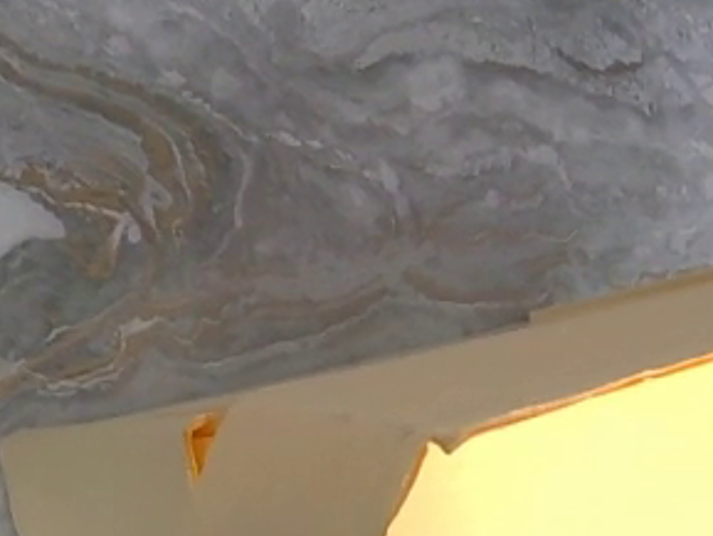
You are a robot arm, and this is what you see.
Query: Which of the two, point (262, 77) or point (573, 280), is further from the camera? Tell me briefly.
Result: Point (573, 280), by depth.
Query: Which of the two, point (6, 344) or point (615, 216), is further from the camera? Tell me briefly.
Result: Point (615, 216), by depth.
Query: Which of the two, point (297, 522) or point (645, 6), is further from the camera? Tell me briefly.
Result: Point (645, 6), by depth.
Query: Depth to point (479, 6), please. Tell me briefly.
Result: 0.305 m or so.
